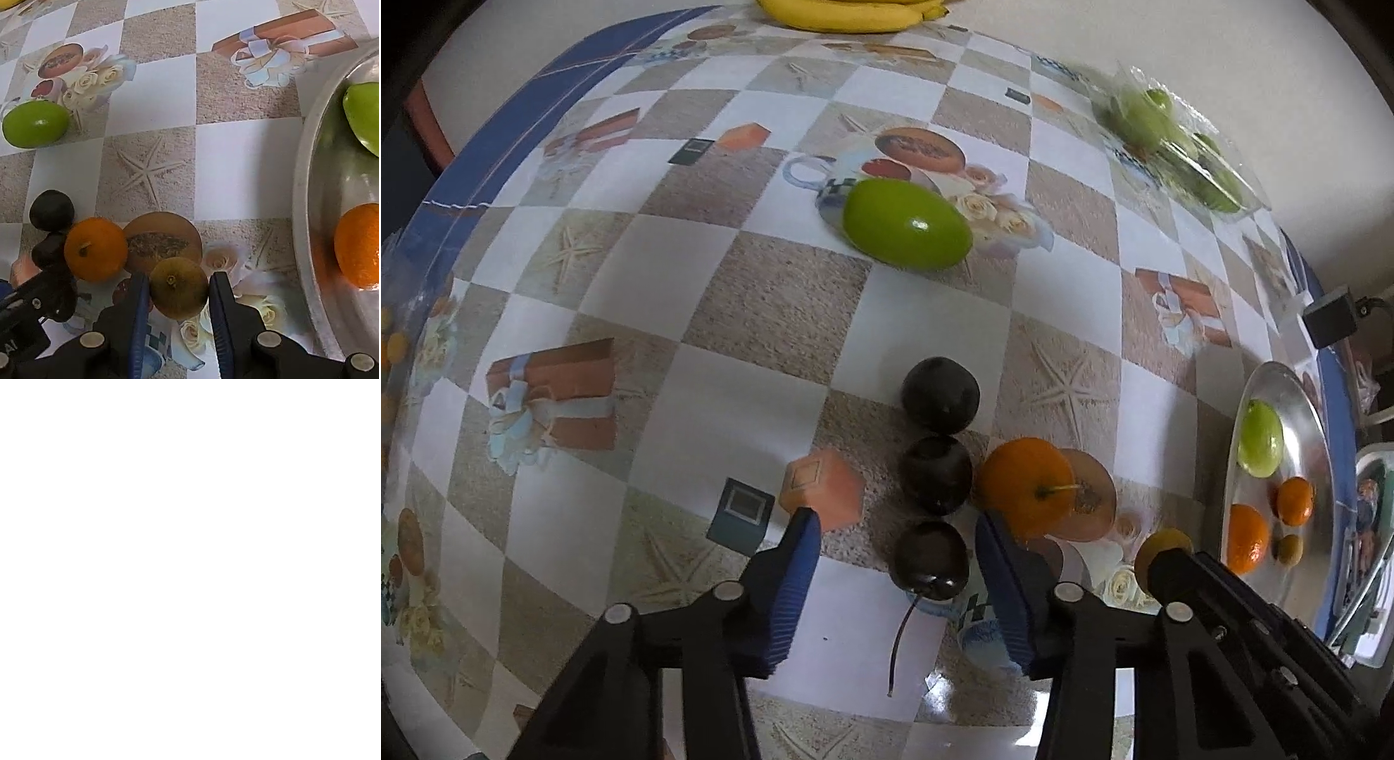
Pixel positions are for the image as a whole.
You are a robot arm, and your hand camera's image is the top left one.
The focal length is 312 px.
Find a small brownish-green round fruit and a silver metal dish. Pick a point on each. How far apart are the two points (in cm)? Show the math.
Small brownish-green round fruit: at (178, 287), depth ≈ 12.2 cm
Silver metal dish: at (309, 137), depth ≈ 13.7 cm
Difference in the image plane ≈ 9.0 cm
Depth difference = 13.7 - 12.2 = 1.5 cm
Straight-line distance = √(difference in the image plane² + depth difference²) = √(9.0² + 1.5²) = 9.1 cm
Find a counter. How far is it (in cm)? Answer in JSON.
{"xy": [228, 137], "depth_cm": 18.5}
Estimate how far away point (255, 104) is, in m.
0.186
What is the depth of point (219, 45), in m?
0.206
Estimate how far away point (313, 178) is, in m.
0.135
